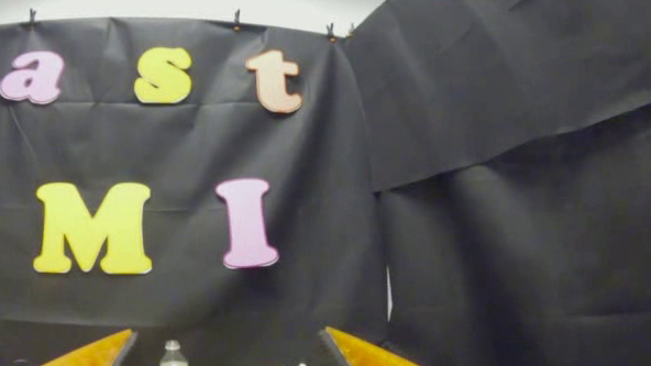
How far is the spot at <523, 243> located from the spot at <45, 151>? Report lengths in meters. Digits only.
1.330
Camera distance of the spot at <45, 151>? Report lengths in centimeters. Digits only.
81.7
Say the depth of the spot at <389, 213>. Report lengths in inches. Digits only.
45.4
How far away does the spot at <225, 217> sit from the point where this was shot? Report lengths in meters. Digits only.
1.026
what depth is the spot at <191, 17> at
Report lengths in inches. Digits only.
49.1
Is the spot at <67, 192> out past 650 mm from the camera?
Yes.
